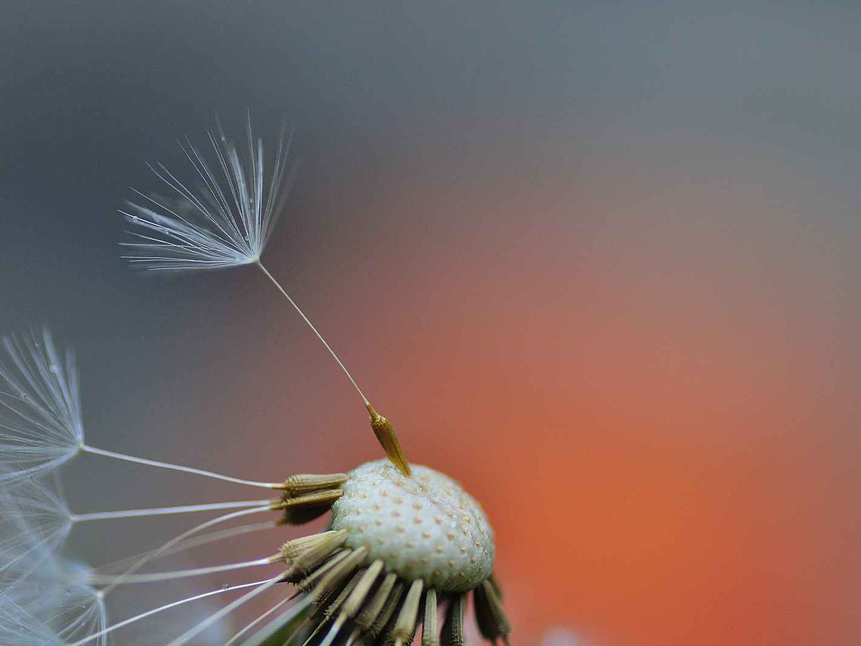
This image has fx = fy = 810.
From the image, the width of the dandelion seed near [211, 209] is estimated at 0.7 cm.
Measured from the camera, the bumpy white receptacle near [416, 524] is 3.4 cm away.
